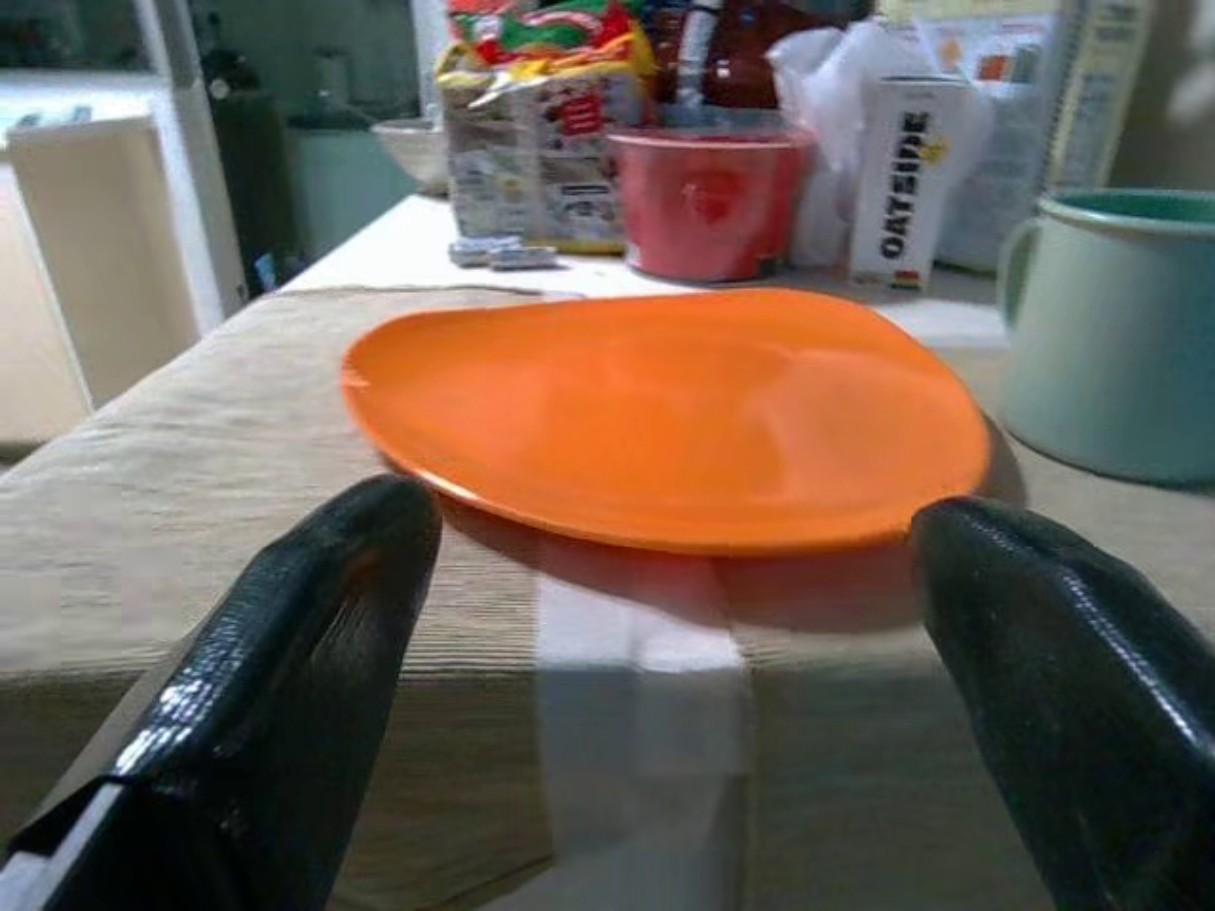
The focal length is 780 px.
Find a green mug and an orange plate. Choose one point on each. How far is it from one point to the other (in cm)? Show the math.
Green mug: at (1107, 276), depth ≈ 23.3 cm
Orange plate: at (724, 422), depth ≈ 28.5 cm
Offset across the image ≈ 11.7 cm
Depth offset = 28.5 - 23.3 = 5.2 cm
Distance = √(offset across the image² + depth offset²) = √(11.7² + 5.2²) = 12.8 cm
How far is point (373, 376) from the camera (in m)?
0.29
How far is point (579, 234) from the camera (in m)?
0.55
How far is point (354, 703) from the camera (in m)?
0.08
